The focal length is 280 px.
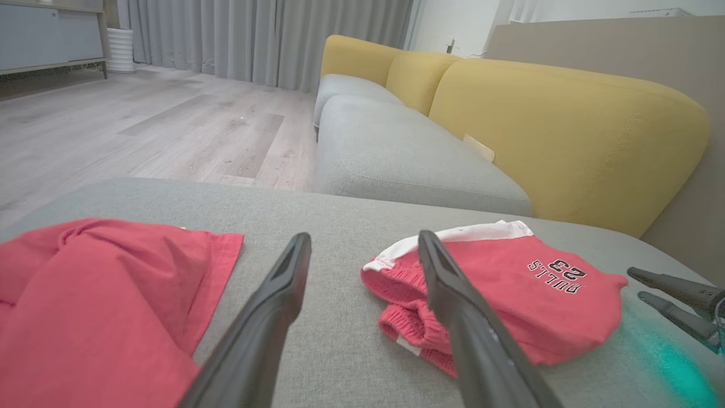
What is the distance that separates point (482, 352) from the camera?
61mm

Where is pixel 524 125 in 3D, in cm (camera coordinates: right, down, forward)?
(51.8, -29.2, 87.8)

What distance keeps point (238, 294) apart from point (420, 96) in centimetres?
172.7

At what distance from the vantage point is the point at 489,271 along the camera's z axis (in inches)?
10.48

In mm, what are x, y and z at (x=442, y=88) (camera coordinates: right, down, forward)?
(433, -696, 1492)

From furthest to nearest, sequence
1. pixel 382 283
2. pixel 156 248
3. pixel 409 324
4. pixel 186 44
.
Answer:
1. pixel 186 44
2. pixel 382 283
3. pixel 409 324
4. pixel 156 248

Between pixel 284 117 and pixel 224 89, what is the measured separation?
0.921 metres

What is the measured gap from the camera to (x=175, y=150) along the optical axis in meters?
1.296

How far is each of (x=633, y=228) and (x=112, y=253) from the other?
3.486 ft

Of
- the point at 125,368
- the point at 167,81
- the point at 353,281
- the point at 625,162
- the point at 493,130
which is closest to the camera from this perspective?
the point at 125,368

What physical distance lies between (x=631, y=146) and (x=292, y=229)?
76.8cm

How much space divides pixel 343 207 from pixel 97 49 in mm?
2841

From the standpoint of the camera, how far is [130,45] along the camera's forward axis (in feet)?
7.838

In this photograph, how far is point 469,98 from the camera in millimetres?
1217

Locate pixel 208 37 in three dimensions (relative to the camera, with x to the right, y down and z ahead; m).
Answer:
(-1.716, -1.988, 2.995)

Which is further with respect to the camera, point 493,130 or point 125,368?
point 493,130

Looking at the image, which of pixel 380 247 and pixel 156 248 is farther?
pixel 380 247

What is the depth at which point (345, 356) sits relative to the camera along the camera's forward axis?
0.204 metres

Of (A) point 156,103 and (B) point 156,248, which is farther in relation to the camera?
(A) point 156,103

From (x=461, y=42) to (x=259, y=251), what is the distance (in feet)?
7.441

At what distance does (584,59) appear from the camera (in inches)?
40.60

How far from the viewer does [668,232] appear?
721 millimetres

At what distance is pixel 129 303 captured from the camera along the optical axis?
134 mm
